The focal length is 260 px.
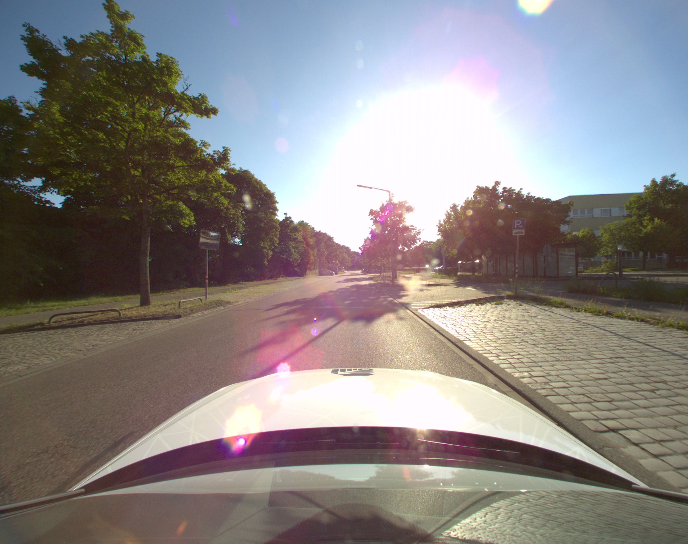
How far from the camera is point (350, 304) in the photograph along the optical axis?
11.0 metres

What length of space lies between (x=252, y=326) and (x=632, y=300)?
1180cm

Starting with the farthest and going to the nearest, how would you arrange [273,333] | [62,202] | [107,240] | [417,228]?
[417,228] > [107,240] > [62,202] > [273,333]

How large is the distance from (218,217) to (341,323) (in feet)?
56.0

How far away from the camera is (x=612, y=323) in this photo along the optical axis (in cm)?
605

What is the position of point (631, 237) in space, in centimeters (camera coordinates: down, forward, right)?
(-454, 3618, 3969)

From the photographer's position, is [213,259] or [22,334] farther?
[213,259]

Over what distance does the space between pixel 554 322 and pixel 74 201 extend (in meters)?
23.8

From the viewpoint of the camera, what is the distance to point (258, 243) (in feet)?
98.7

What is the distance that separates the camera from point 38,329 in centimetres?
717

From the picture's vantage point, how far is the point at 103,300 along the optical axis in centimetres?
1317

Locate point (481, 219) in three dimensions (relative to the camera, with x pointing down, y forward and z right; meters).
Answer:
(-5.09, 26.15, 13.52)

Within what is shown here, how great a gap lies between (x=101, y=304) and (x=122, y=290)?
4458 mm

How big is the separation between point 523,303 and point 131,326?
13.1 m

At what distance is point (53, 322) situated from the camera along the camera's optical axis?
25.0ft

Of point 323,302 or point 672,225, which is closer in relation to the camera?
point 323,302

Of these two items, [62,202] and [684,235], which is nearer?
[62,202]

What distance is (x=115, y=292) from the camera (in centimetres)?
1572

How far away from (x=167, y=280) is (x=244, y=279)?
1247cm

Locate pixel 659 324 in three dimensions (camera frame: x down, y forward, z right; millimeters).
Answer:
(1192, 5771, 6965)

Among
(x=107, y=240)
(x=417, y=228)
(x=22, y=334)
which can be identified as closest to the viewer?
(x=22, y=334)

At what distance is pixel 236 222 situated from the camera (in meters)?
23.2

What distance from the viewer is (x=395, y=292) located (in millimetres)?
15850
